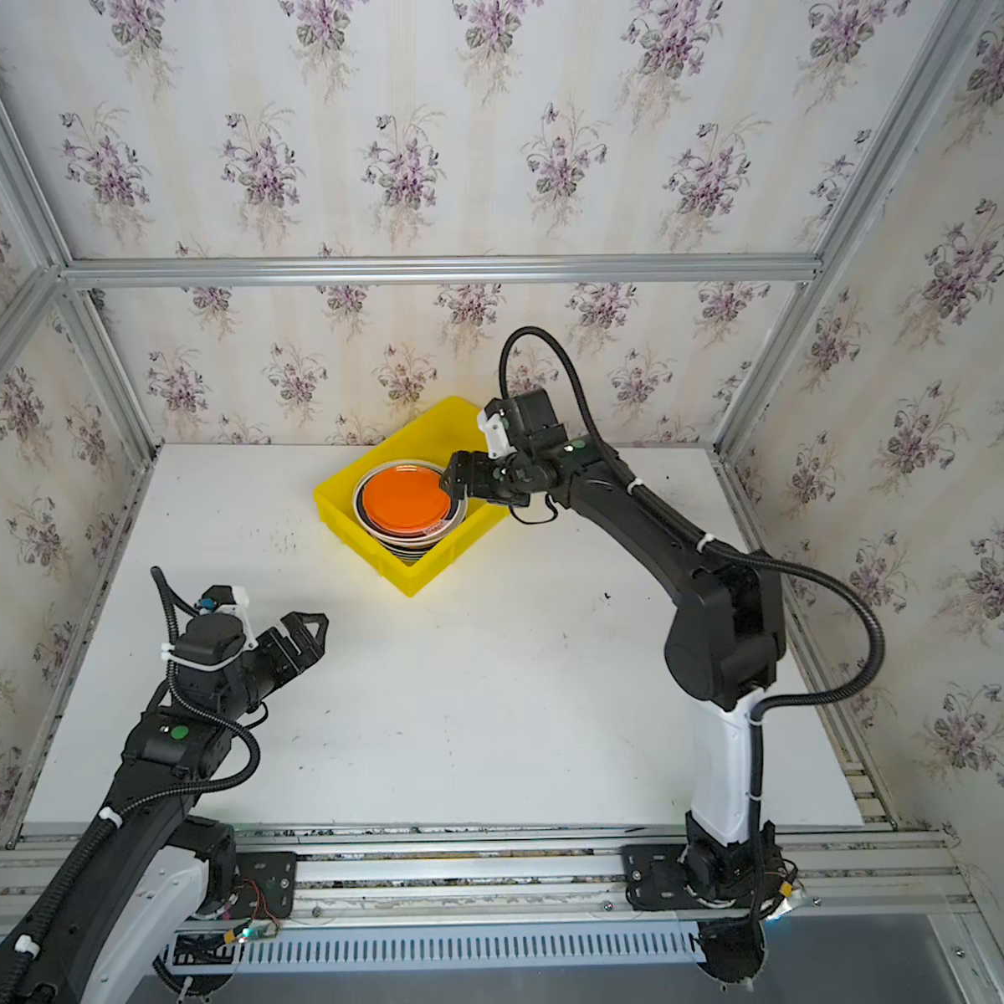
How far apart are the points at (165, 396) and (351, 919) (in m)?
0.947
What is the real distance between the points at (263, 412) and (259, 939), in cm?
86.9
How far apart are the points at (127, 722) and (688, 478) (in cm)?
106.0
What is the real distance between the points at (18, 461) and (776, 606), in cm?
99.0
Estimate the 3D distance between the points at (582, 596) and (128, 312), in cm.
95.5
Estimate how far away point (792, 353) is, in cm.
109.3
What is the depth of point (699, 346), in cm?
114.1
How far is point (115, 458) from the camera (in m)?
1.167
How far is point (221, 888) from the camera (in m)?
0.656
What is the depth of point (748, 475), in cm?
123.4
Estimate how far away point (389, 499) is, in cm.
104.3
